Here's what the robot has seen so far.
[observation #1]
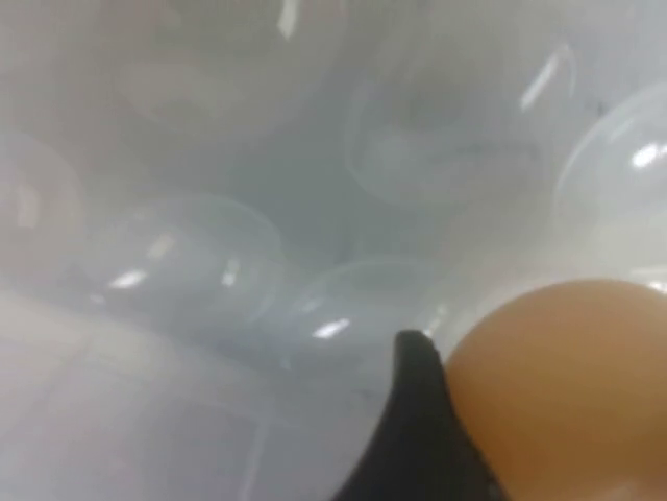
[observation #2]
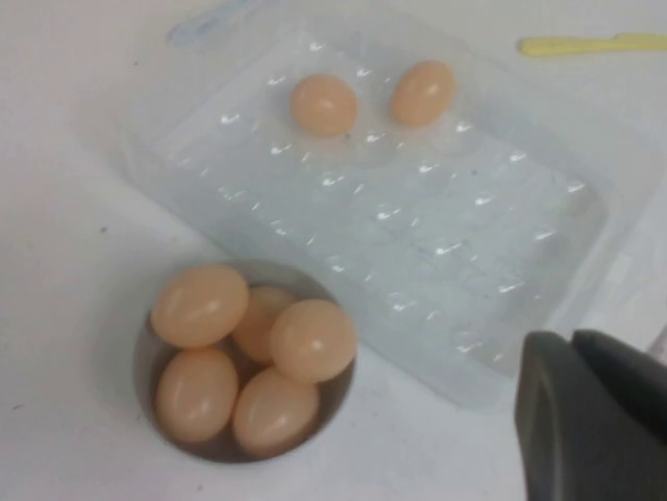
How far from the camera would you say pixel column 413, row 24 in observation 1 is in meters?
0.136 m
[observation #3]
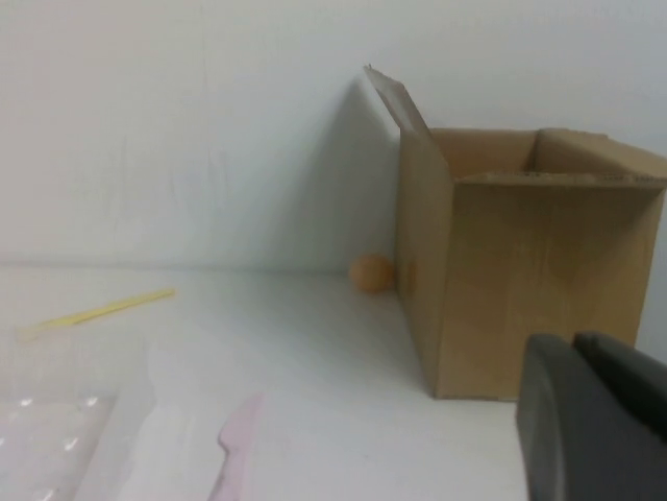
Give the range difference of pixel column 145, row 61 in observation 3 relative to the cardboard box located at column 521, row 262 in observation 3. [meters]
0.228 m
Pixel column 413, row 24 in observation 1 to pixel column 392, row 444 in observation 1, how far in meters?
0.096 m
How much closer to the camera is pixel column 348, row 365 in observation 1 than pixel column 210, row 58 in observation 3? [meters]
0.517 m
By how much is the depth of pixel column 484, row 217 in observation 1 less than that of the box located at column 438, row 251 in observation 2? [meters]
0.287 m
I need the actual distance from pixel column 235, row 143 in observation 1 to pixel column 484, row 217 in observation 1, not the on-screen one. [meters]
0.062 m
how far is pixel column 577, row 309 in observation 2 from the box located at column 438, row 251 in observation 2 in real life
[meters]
0.100 m
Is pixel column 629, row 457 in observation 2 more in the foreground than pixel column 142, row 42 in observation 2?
yes
